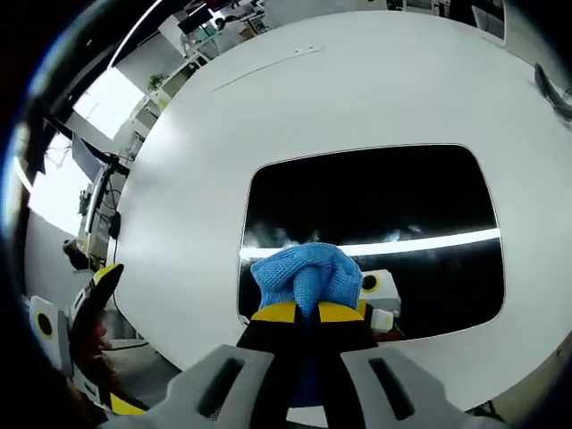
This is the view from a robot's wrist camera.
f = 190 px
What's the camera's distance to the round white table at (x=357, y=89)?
0.198 metres

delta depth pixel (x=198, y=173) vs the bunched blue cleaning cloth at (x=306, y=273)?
0.149 metres

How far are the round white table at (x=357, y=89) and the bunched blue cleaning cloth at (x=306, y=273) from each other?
0.236 metres

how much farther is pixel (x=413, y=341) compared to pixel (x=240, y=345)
0.037 metres

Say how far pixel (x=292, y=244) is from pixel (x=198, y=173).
0.194 metres

